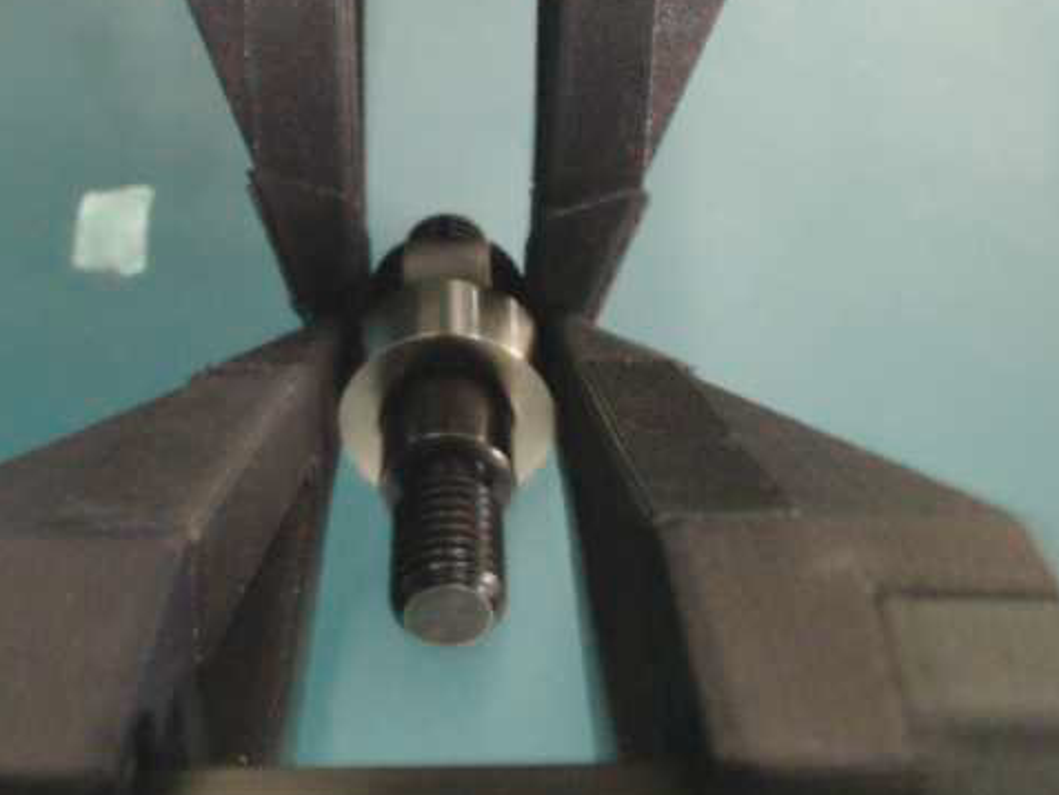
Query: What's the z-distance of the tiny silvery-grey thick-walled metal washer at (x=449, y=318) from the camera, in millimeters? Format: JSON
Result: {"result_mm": 157}
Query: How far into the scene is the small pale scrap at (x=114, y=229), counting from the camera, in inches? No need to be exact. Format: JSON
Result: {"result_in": 10}
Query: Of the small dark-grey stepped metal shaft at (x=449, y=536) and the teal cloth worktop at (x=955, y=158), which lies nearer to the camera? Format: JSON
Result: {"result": "small dark-grey stepped metal shaft"}
